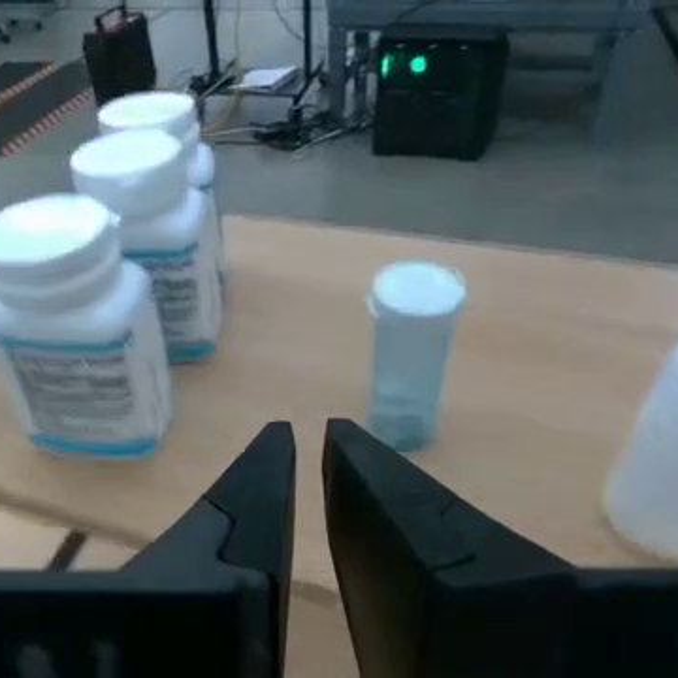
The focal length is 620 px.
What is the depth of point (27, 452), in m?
0.234
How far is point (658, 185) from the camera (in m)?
2.136
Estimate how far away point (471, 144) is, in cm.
230.9
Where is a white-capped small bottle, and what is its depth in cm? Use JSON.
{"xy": [129, 168], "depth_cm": 22.0}
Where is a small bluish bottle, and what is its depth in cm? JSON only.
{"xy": [422, 336], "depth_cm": 17.0}
